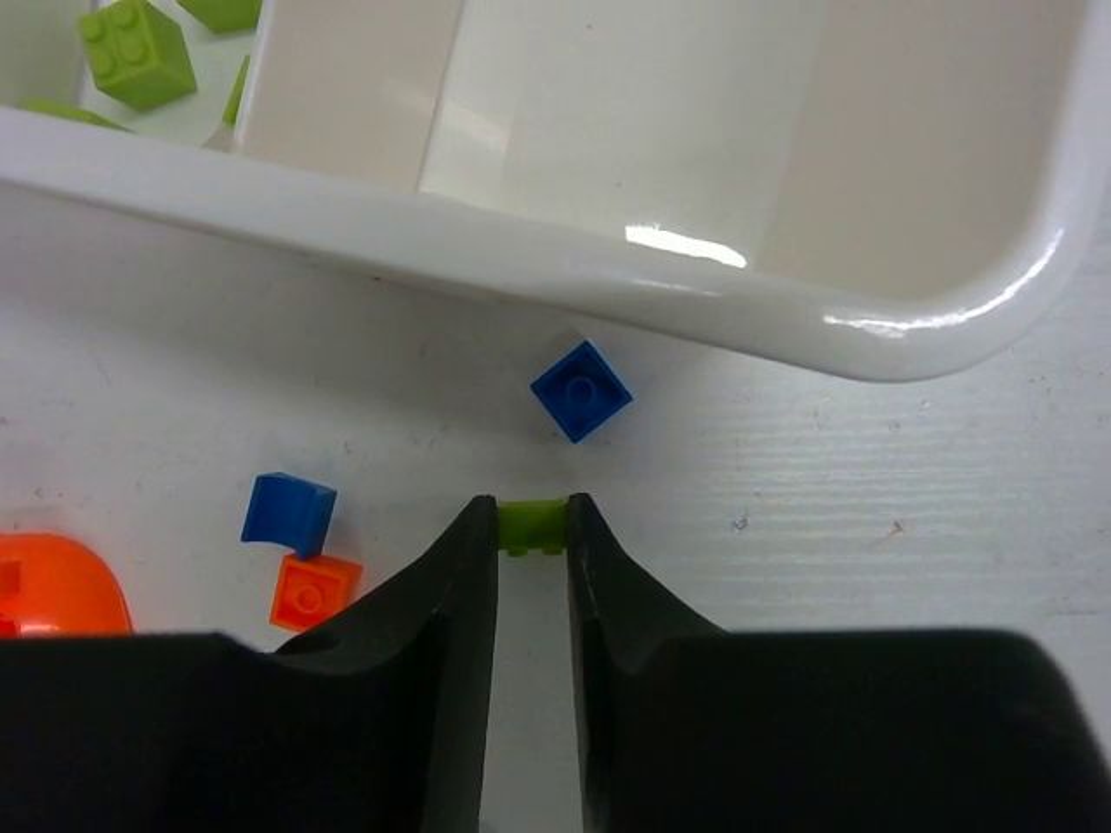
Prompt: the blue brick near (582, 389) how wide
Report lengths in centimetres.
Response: approximately 1.6cm

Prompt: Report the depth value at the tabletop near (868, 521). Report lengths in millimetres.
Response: approximately 146mm

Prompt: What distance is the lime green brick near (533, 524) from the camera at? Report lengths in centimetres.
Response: approximately 14.8cm

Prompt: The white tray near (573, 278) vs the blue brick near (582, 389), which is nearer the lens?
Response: the white tray

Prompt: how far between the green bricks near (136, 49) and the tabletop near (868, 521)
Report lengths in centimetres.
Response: approximately 18.6cm

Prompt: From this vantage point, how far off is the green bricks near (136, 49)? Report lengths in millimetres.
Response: approximately 144mm

